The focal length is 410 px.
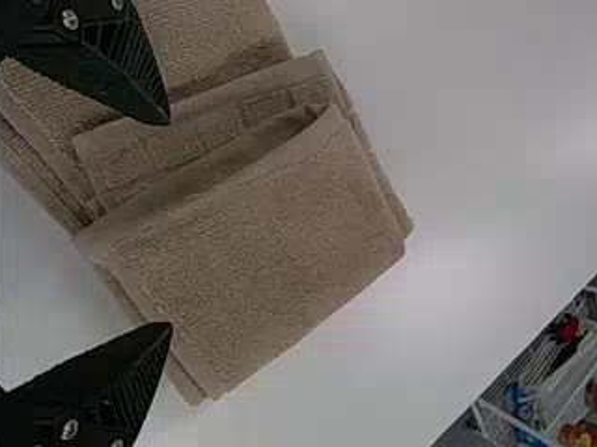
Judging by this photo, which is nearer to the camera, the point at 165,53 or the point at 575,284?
the point at 165,53

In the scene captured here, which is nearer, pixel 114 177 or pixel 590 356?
pixel 114 177

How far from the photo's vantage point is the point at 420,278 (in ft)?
1.177

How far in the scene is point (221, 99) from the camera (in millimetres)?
243

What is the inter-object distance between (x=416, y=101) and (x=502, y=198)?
5.65 inches

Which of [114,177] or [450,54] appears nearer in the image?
[114,177]

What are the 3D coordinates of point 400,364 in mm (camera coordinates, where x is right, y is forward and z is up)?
(92, 359, -127)

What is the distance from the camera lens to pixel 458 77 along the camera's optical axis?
35.3 centimetres

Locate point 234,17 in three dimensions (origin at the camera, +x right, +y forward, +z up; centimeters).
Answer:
(-3.9, 25.1, 12.7)

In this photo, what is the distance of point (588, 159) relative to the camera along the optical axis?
1.476 feet

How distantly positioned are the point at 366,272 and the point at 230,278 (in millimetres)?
95

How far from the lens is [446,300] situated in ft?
1.231

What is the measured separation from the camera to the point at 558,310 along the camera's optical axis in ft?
1.493

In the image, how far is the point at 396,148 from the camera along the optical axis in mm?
333

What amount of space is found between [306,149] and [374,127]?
9.7cm

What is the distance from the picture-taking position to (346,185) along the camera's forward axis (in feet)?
0.865

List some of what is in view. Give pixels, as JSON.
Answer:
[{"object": "woven band", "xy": [226, 125]}]

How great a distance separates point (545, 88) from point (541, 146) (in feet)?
0.199
